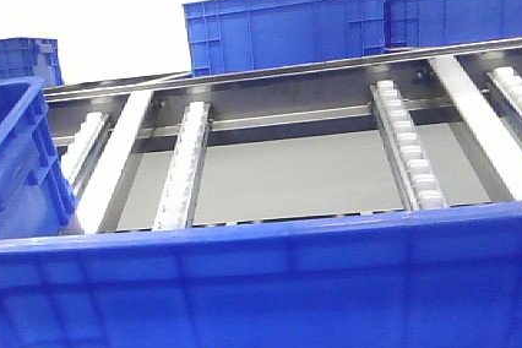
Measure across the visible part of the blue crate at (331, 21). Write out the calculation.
Physical span ≈ 42.5 cm
Opposite edges: (189, 41), (382, 14)
Span in pixels = sqrt((382 - 189)^2 + (41 - 14)^2) = 195 px
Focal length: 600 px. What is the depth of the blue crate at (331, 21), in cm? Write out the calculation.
Distance = focal length * physical span / span in pixels = 600 * 42.5 / 195 = 130.8 cm
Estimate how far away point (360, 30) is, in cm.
133.3
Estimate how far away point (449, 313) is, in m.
0.387
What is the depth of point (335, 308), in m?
0.392
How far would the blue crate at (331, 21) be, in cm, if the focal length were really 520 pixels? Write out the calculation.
Distance = focal length * physical span / span in pixels = 520 * 42.5 / 195 = 113.3 cm
